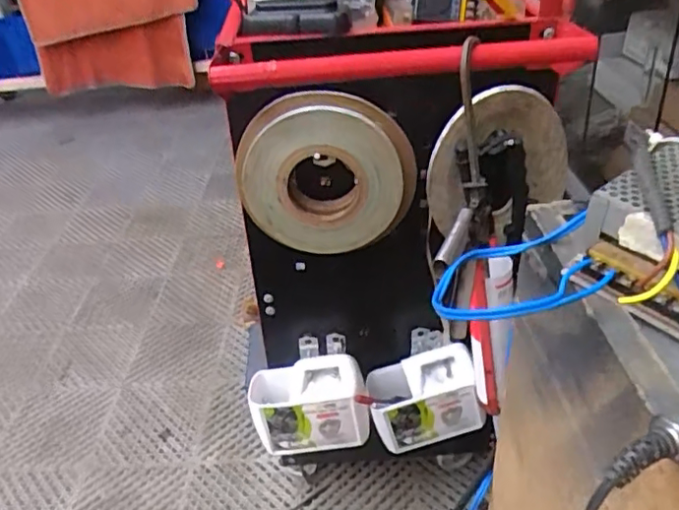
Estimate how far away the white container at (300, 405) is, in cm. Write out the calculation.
Edges: (248, 407), (368, 407)
Real size ≈ 16.1 cm
Size in pixels = 368 - 248 = 120 px
Focal length ≈ 610 px
Distance from the camera = focal length * real size / size in pixels = 610 * 16.1 / 120 = 81.8 cm
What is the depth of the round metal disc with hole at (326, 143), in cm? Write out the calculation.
Edges: (234, 172), (417, 172)
Real size ≈ 19.4 cm
Size in pixels = 417 - 234 = 183 px
Distance from the camera = focal length * real size / size in pixels = 610 * 19.4 / 183 = 64.7 cm
